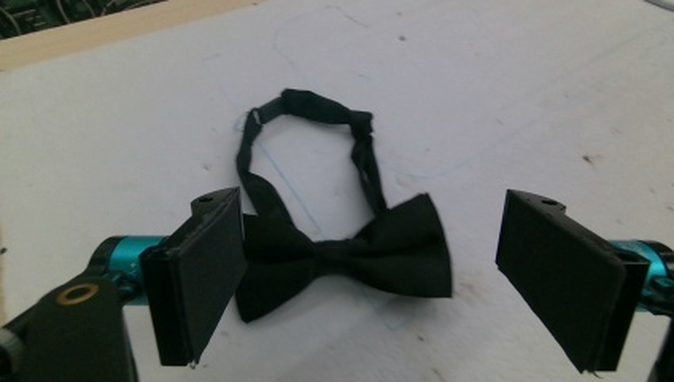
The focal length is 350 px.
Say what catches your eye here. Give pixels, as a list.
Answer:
- flat-lying bow tie (350,253)

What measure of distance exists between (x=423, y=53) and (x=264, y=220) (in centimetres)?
18.4

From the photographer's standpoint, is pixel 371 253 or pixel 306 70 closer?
pixel 371 253

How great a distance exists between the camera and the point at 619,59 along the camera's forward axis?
278 millimetres

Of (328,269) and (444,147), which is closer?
(328,269)

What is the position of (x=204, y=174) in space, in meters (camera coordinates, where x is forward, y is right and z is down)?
(0.191, -0.074, -0.009)

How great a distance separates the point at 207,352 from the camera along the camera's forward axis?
0.474 feet

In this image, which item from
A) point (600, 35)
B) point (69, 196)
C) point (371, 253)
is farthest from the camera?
point (600, 35)

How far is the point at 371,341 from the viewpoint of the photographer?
15.1 cm

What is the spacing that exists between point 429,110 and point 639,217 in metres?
0.136

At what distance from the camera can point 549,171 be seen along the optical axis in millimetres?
210

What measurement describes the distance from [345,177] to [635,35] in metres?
0.303

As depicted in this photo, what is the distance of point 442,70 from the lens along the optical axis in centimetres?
25.4

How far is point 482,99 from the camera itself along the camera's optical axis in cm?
24.0

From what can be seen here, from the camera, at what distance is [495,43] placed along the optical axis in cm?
27.7

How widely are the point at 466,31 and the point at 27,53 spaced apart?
0.345 m

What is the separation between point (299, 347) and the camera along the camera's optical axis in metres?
0.148

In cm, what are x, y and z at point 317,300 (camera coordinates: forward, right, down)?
(15.9, -0.9, 5.0)
